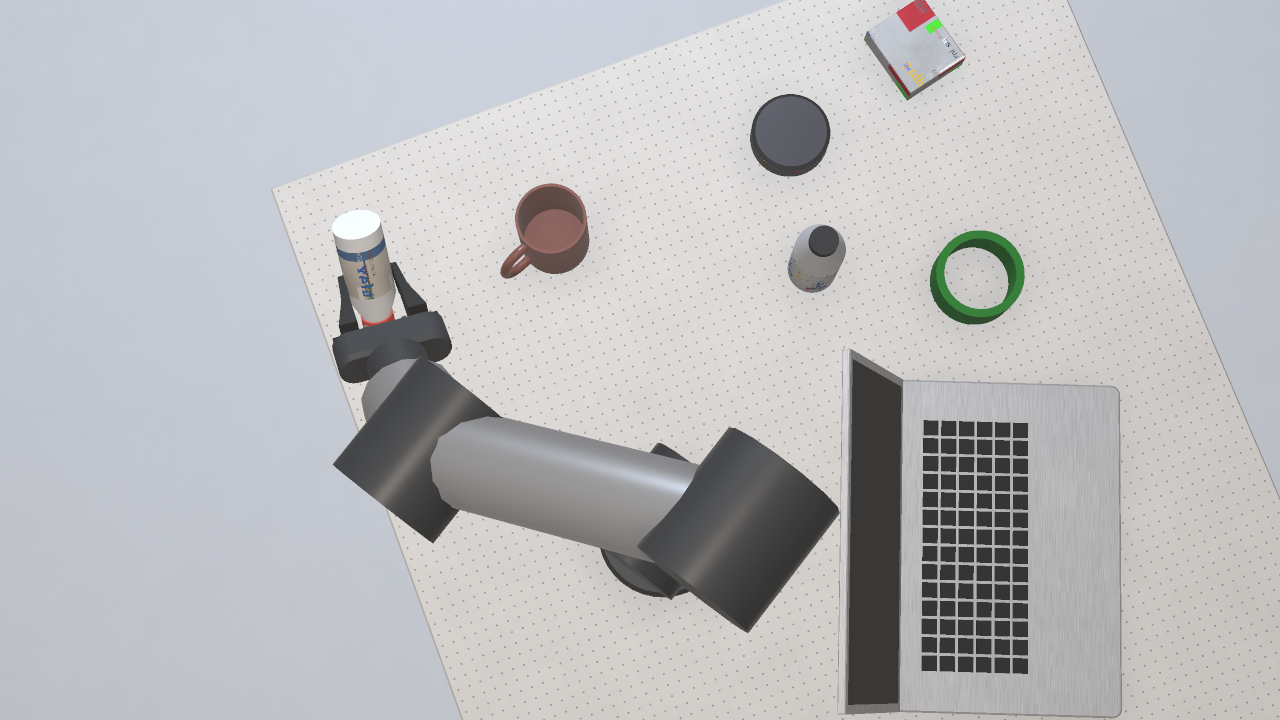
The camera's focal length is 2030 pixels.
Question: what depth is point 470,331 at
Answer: 218 centimeters.

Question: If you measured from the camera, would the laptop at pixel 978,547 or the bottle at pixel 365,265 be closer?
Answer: The bottle.

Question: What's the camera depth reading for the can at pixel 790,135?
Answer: 217 centimeters.

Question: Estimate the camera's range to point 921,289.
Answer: 218 centimeters.

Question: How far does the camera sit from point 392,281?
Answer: 183 centimeters.

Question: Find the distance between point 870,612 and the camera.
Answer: 200 centimeters.

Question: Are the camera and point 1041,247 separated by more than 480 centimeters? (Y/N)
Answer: N.

